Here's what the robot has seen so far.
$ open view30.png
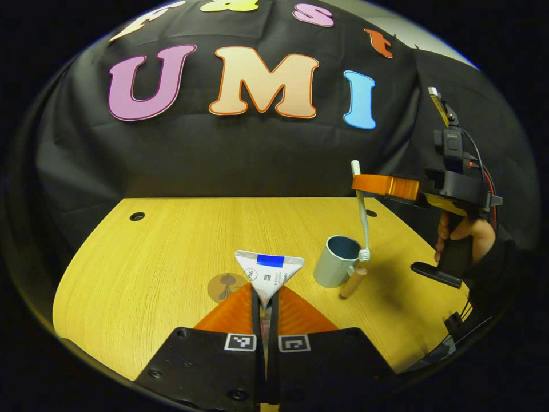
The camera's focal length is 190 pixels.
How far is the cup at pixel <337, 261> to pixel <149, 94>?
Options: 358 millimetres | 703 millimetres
703 millimetres
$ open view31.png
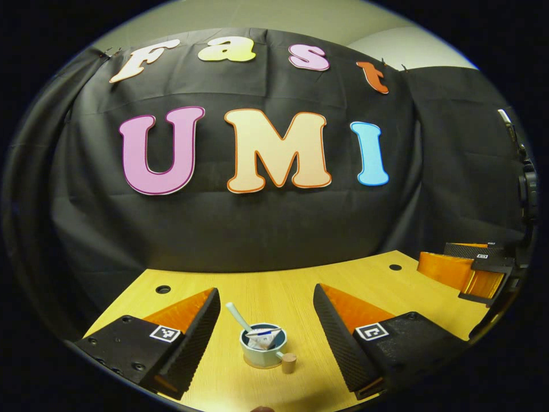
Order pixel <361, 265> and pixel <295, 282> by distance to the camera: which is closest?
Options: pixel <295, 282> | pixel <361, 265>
pixel <295, 282>
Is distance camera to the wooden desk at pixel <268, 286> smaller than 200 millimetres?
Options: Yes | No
No
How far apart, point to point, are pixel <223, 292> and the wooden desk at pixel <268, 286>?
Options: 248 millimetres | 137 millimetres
137 millimetres
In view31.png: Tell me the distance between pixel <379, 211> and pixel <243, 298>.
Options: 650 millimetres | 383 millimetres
650 millimetres
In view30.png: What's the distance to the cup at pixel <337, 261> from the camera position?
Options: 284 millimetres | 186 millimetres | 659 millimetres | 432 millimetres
284 millimetres
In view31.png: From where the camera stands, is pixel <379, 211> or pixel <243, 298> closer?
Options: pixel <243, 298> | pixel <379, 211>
pixel <243, 298>
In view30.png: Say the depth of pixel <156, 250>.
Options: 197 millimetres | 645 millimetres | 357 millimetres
357 millimetres
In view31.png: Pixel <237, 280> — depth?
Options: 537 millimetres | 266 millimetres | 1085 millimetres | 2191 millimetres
537 millimetres
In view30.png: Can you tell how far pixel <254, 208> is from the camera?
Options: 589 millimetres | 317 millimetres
589 millimetres
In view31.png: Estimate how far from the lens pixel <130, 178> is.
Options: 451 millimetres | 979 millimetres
451 millimetres
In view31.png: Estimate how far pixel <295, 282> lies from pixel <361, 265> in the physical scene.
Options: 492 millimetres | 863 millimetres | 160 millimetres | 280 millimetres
280 millimetres
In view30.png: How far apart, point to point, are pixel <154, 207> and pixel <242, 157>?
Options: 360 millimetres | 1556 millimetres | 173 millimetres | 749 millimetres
360 millimetres
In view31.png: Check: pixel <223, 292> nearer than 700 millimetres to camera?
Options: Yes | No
Yes
